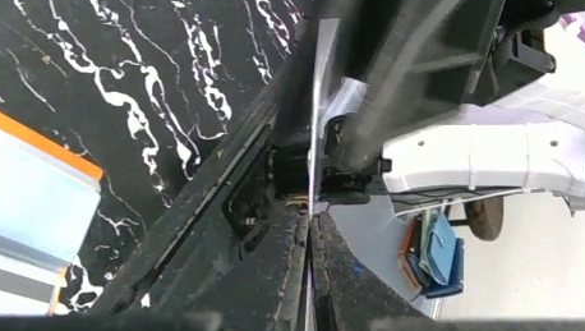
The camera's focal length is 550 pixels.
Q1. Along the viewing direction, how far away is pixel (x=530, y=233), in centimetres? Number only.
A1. 305.8

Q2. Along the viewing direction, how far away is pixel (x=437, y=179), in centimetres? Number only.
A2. 52.9

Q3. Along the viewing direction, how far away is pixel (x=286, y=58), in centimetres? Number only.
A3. 69.5

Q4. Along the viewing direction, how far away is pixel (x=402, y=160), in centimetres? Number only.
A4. 53.1

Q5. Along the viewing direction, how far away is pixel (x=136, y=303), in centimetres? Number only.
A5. 46.7

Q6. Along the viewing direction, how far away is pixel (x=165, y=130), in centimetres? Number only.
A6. 50.8

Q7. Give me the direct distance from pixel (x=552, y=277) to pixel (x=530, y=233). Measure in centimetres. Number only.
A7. 31.0

